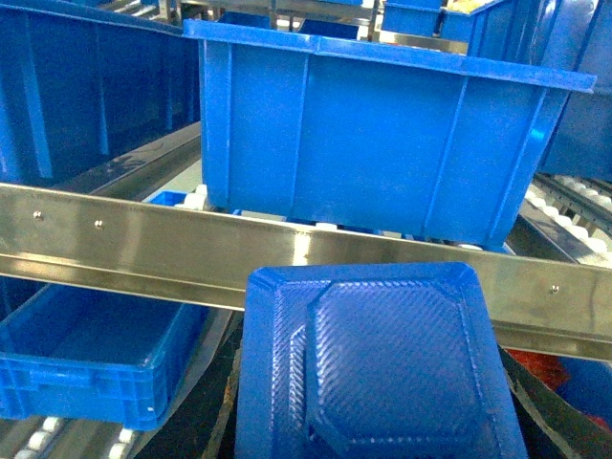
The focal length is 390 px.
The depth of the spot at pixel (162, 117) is 61.4 cm.
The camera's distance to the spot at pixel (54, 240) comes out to 35.0 cm.
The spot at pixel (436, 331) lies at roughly 6.7 cm from the camera.
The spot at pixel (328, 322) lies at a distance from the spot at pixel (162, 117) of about 63.6 cm.
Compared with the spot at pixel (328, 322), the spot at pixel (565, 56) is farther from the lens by 61.4 cm.
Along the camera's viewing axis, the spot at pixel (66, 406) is 71.4 cm out.
